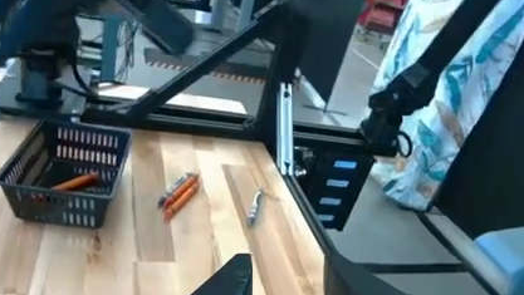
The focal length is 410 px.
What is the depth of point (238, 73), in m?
3.721
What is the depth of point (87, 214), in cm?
41.9
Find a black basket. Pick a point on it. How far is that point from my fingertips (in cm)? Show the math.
Where the fingertips would meet: at (292, 275), depth ≈ 11.0 cm
Black basket: at (65, 177), depth ≈ 50.6 cm
Ahead = object depth - fingertip depth = 50.6 - 11.0 = 39.6 cm
Right of the fingertips ≈ -24.6 cm
Down from the fingertips ≈ -5.2 cm
Total distance = sqrt(ahead^2 + right^2 + down^2) = sqrt(39.6^2 + (-24.6)^2 + (-5.2)^2) = 46.9 cm
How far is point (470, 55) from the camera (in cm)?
195.7
